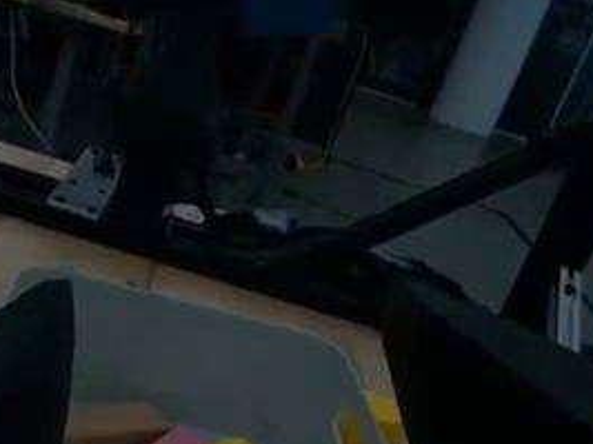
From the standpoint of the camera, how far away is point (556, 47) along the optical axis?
5.00 m

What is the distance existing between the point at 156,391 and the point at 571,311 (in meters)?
0.39

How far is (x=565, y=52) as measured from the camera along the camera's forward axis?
5005 millimetres

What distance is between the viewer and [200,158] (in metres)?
0.62

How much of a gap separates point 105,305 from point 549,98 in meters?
5.06

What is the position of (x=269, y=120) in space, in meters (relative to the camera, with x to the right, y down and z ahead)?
(-0.137, -0.475, 3.399)

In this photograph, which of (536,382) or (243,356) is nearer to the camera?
(536,382)

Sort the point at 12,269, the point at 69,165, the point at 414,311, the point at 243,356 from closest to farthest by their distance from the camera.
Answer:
the point at 414,311 → the point at 243,356 → the point at 12,269 → the point at 69,165

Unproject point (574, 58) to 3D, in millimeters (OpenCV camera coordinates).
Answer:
(1771, -1071, 5021)

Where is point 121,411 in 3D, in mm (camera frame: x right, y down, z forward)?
(-101, 109, 404)

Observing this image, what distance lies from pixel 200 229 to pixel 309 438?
1.004 feet

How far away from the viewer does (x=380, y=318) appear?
2.229 ft

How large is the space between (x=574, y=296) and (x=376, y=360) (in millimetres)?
180

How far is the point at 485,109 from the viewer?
5.10 m

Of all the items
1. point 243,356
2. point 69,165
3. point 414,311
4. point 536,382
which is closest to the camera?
point 536,382

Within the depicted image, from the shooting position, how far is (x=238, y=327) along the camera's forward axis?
0.42 m

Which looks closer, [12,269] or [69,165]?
[12,269]

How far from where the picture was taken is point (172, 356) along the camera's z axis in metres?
0.42

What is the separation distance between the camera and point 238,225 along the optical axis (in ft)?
2.42

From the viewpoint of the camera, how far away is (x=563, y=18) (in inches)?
194.42

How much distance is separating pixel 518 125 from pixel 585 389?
5305mm

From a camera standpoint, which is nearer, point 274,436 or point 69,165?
point 274,436

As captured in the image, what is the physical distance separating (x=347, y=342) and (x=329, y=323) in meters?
0.03
